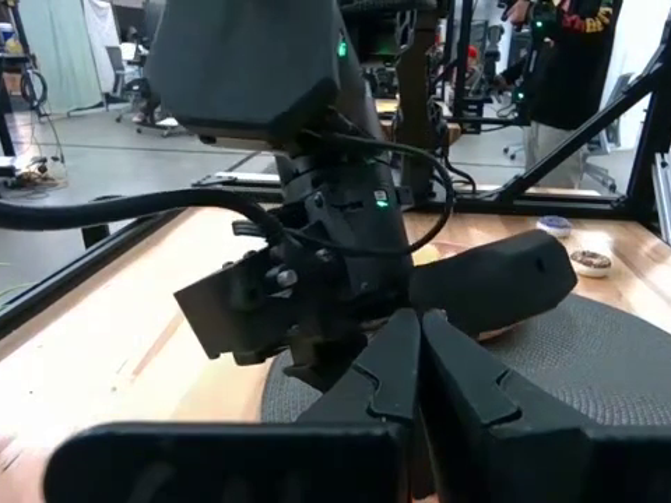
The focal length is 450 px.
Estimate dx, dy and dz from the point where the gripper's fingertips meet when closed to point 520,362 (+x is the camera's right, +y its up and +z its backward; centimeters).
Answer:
(13.0, -7.0, -24.6)

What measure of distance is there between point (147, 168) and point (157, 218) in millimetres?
3284

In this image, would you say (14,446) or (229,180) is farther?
(229,180)

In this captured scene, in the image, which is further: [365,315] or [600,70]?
[600,70]

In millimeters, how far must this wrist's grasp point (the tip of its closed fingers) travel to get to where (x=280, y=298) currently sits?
77

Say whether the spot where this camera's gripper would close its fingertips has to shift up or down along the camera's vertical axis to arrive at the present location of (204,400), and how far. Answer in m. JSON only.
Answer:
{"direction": "down", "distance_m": 0.084}

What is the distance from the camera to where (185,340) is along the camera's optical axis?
402 millimetres

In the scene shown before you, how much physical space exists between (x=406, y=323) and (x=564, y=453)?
0.184ft

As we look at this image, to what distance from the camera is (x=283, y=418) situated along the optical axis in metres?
0.30

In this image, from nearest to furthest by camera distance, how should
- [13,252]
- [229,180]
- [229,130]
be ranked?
[229,130] < [229,180] < [13,252]

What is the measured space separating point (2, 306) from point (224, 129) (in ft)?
1.31

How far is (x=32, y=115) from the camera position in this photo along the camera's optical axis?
460.8cm

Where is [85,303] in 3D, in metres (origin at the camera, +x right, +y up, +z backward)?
(-0.243, -0.052, -0.469)

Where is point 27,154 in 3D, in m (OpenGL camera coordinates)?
(-2.438, 0.773, -3.855)

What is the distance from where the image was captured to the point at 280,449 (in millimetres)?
35

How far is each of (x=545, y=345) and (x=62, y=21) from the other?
5386mm

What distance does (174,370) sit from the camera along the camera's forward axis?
0.36 meters

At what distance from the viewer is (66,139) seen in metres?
4.56

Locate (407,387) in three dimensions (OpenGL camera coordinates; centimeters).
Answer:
(1.1, -2.1, -6.7)

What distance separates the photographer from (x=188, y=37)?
145 mm

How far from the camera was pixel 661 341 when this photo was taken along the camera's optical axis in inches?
14.74

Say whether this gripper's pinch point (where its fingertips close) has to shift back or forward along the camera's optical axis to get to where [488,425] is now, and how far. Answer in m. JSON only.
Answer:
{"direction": "back", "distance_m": 0.051}

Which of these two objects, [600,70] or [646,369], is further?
[600,70]

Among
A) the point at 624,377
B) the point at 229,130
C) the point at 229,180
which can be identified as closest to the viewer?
the point at 229,130

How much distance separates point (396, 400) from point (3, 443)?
0.33 meters

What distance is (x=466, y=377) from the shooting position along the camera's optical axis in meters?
0.07

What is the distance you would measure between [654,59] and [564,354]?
0.52m
